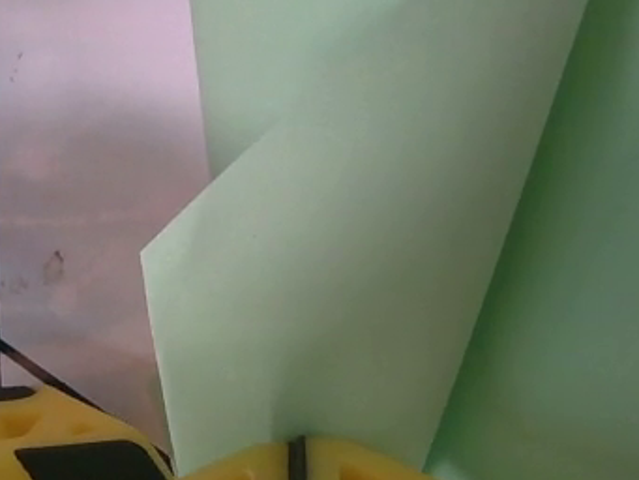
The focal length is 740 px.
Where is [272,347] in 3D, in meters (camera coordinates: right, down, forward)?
(-0.006, 0.014, 0.100)

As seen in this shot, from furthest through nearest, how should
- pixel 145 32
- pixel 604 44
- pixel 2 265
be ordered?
pixel 2 265 → pixel 145 32 → pixel 604 44

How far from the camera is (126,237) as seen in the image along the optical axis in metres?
0.154

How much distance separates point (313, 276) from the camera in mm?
97

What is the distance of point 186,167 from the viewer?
0.137 meters

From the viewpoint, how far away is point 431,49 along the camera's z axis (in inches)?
3.44

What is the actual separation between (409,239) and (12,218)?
0.443 ft

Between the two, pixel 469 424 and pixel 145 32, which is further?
pixel 145 32

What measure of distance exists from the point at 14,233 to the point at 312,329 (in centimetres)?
12.4

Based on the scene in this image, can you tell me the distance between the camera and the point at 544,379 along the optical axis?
93 millimetres

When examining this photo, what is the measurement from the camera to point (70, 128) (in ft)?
0.540

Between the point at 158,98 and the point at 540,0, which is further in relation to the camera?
the point at 158,98

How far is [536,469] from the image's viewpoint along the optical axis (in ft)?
0.314

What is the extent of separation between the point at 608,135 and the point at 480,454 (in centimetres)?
4.5

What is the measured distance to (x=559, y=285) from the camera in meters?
0.090

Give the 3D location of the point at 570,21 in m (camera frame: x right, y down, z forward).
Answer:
(0.028, -0.024, 0.083)

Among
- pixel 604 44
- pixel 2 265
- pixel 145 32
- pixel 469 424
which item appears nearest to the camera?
pixel 604 44

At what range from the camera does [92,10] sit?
0.151m

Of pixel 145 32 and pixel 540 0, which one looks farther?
pixel 145 32

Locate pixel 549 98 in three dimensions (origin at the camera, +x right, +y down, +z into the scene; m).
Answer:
(0.027, -0.016, 0.086)

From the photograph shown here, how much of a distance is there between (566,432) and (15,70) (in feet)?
0.498

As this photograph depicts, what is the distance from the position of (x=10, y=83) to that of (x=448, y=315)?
0.449ft

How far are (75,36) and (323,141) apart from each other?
90mm
